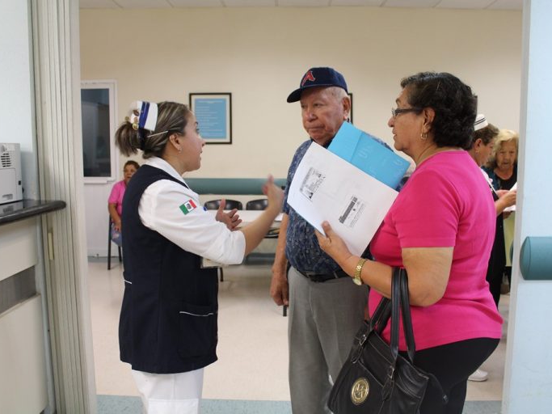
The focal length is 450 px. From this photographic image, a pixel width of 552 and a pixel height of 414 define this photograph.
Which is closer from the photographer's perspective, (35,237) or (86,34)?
(35,237)

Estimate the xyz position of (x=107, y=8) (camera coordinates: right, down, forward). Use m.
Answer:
(-2.08, -2.45, 5.64)

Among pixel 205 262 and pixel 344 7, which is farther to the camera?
pixel 344 7

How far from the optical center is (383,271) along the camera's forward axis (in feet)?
3.86

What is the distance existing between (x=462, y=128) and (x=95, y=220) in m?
5.54

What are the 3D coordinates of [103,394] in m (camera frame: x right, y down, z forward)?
(-0.98, 1.07, 2.61)

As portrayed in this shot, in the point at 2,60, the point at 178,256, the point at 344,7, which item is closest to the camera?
the point at 178,256

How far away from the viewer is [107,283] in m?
4.85

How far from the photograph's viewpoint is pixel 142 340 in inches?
58.3

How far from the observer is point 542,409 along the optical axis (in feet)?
6.23

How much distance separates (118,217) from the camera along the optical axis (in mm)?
5158

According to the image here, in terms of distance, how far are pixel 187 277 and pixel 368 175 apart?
2.20ft

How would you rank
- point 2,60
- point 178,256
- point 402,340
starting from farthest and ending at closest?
point 2,60 → point 178,256 → point 402,340

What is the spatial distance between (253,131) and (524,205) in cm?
428

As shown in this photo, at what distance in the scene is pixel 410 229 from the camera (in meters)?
1.09

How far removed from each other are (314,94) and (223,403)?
68.1 inches

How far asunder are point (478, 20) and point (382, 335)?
17.9ft

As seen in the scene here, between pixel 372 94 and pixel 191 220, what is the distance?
4718 millimetres

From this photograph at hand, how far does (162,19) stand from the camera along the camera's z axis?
564 centimetres

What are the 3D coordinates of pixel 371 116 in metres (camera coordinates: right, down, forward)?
(1.21, -1.14, 5.70)

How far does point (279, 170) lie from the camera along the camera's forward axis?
19.2 ft

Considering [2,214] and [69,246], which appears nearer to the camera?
[2,214]

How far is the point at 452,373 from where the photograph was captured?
3.88 ft
